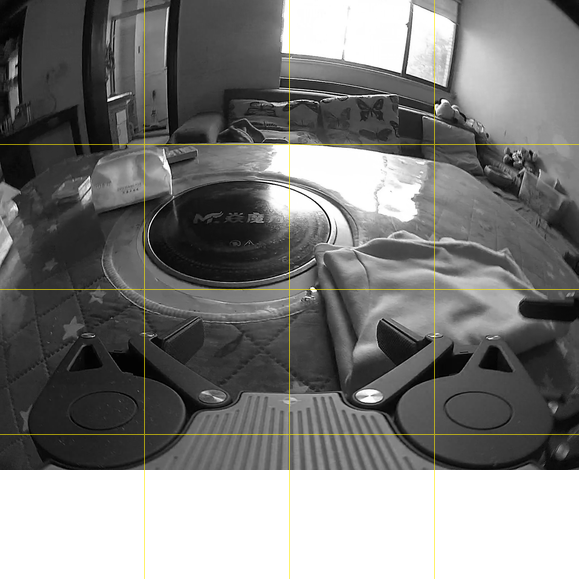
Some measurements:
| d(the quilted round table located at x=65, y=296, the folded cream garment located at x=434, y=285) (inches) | 13.9 |
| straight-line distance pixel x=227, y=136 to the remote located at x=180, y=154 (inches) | 43.2 |
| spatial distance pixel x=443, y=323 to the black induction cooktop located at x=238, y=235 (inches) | 9.0 |
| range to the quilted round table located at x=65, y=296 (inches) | 7.8 |
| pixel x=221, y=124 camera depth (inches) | 60.6 |
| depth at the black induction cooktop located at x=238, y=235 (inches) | 11.9 |
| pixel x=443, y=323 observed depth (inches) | 7.0 |
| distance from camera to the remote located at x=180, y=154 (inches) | 18.6 |
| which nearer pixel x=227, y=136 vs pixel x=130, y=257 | pixel x=130, y=257 |
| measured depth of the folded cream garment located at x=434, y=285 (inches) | 8.4 |
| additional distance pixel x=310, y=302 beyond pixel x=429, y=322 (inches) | 1.9 |
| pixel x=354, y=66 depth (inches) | 87.8 |
